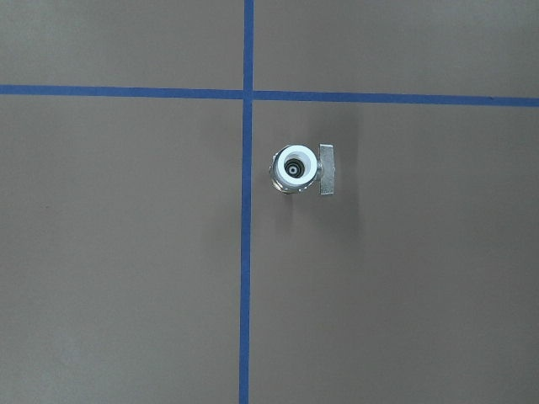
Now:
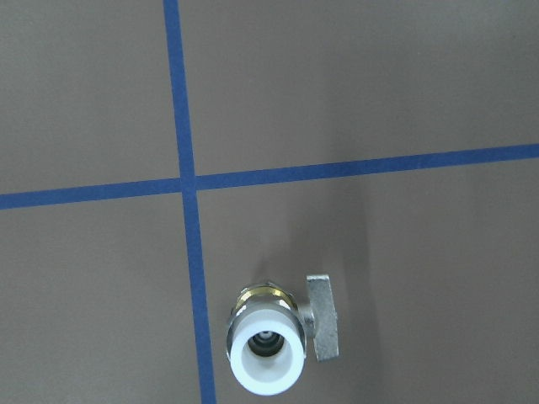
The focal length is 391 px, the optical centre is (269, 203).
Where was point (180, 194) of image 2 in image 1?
[242, 100]
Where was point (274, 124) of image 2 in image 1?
[306, 64]
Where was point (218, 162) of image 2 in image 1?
[268, 83]
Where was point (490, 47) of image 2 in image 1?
[447, 32]
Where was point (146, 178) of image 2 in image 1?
[221, 88]
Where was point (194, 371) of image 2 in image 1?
[237, 214]
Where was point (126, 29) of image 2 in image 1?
out of view
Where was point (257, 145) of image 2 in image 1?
[294, 75]
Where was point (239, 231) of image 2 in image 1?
[276, 128]
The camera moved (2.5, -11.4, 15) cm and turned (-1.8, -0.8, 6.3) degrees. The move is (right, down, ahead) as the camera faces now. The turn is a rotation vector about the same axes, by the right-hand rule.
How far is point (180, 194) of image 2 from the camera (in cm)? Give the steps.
In image 1: (242, 100)
Lens distortion: small
Without the rotation = (242, 100) rotated by (1.8, 0.8, -6.3) degrees = (235, 90)
Parallax in y = 90 - 194 = -104 px
Pixels from centre = 90 - 203 = -113 px
Depth = (focal length * move down - pixels from centre * move ahead) / parallax = (391 * (-11.4) - (-113) * 15) / (-104) = (-4457.4 - (-1695)) / (-104) = -2762.4 / (-104) = 26.6 cm
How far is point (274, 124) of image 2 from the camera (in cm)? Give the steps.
In image 1: (306, 64)
Lens distortion: small
Without the rotation = (306, 64) rotated by (1.8, 0.8, -6.3) degrees = (296, 46)
Parallax in y = 46 - 124 = -78 px
Pixels from centre = 46 - 203 = -157 px
Depth = (focal length * move down - pixels from centre * move ahead) / parallax = (391 * (-11.4) - (-157) * 15) / (-78) = (-4457.4 - (-2355)) / (-78) = -2102.4 / (-78) = 27.0 cm
